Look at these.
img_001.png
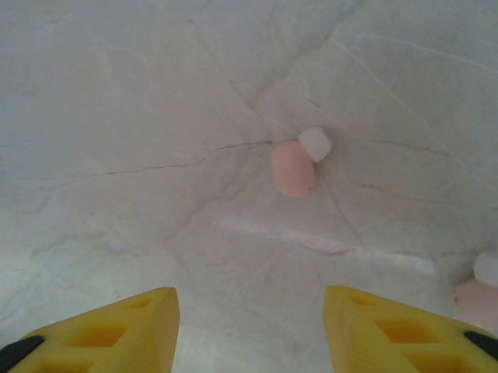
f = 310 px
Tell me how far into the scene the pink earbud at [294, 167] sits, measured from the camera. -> 12.2cm
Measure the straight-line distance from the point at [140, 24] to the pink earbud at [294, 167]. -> 9.2cm
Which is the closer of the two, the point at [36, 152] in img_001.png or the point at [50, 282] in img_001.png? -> The point at [36, 152] in img_001.png
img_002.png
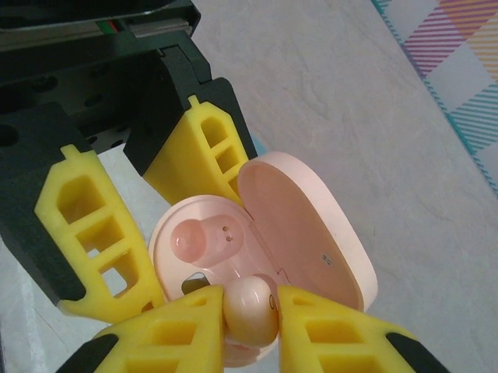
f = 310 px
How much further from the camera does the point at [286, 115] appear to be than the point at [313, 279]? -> 37.1cm
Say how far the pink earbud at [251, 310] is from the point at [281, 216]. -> 3.1cm
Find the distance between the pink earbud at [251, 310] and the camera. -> 8.2cm
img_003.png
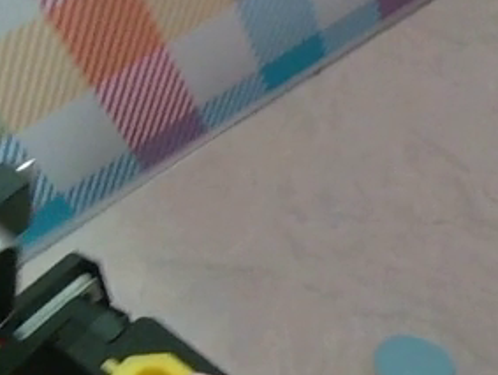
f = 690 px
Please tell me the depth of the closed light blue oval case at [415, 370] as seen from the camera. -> 46.2cm
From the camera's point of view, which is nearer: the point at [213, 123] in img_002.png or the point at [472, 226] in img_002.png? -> The point at [213, 123] in img_002.png
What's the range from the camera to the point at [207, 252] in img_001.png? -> 15.9cm
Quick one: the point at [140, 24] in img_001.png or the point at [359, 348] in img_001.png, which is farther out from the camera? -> The point at [140, 24] in img_001.png
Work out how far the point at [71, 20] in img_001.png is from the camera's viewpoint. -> 14.8cm
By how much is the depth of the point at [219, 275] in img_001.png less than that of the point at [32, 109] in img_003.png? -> 56.1cm
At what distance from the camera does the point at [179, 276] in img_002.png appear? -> 9.5cm
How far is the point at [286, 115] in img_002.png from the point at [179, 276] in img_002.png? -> 41.2cm
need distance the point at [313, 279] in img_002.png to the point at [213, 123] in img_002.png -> 6.6cm
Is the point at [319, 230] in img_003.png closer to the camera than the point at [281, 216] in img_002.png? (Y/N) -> N
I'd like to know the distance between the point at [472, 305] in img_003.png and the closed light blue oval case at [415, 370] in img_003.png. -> 8.3cm
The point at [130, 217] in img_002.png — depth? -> 8.8cm
